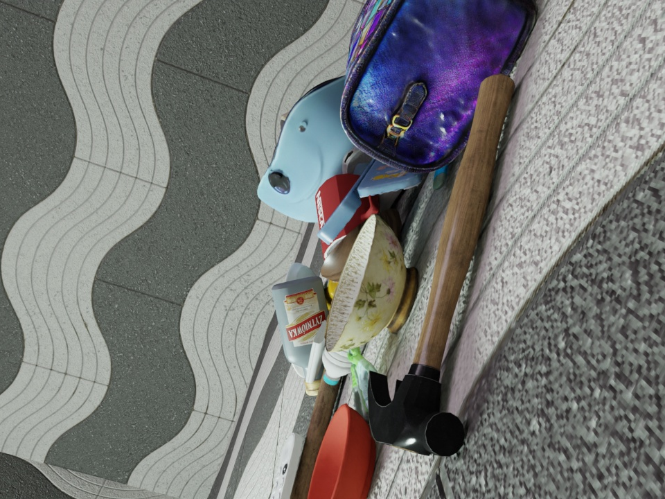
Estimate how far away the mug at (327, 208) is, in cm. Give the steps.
Edge pixels: (321, 247), (379, 200)
True size ≈ 10.0 cm
Apparent size = √((379 - 321)² + (247 - 200)²) = 75 px
Focal length ≈ 640 px
Distance from the camera = focal length × true size / apparent size = 640 × 10.0 / 75 = 85.3 cm
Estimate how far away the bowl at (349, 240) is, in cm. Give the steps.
Edge pixels: (321, 273), (398, 212)
True size ≈ 11.7 cm
Apparent size = √((398 - 321)² + (273 - 212)²) = 98 px
Distance from the camera = focal length × true size / apparent size = 640 × 11.7 / 98 = 76.4 cm
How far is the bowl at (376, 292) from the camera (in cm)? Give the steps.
Edge pixels: (379, 215), (332, 352)
True size ≈ 14.7 cm
Apparent size = √((379 - 332)² + (352 - 215)²) = 145 px
Distance from the camera = focal length × true size / apparent size = 640 × 14.7 / 145 = 64.9 cm
